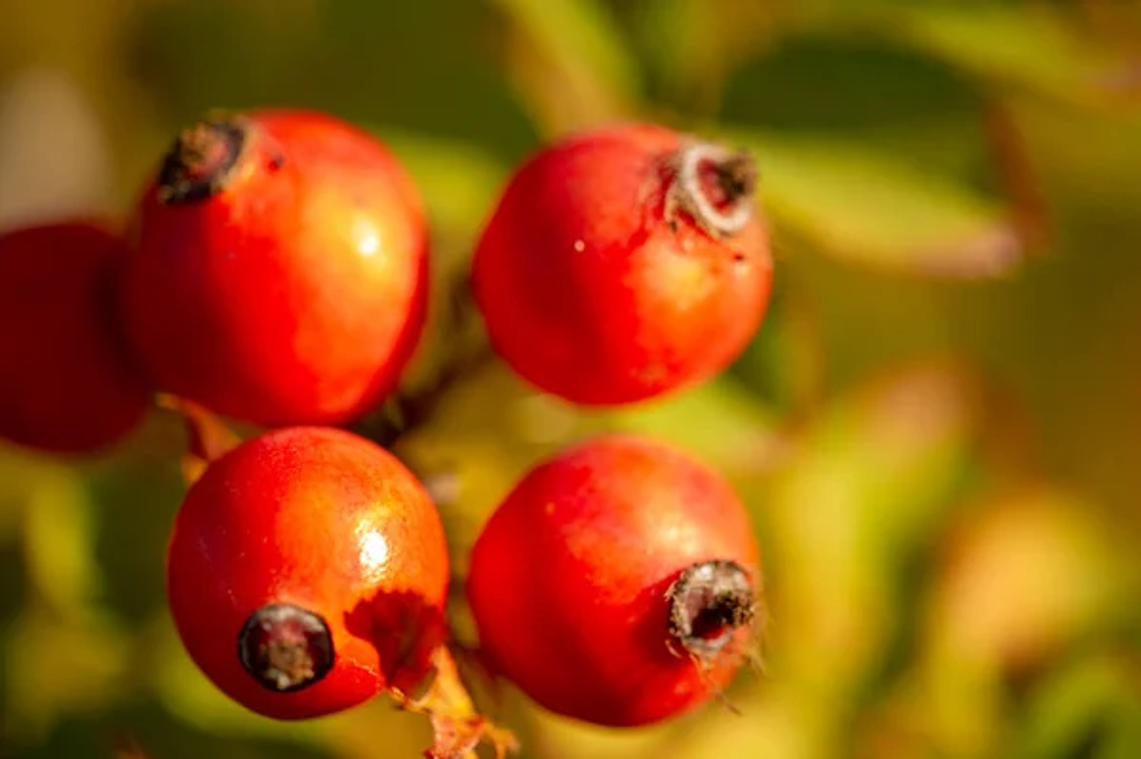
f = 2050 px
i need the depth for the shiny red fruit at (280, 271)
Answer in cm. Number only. 7.9
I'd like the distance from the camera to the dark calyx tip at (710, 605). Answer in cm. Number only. 7.6
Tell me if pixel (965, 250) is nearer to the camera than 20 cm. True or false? true
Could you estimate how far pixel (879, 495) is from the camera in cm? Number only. 11.2
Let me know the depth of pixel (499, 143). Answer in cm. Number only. 10.9
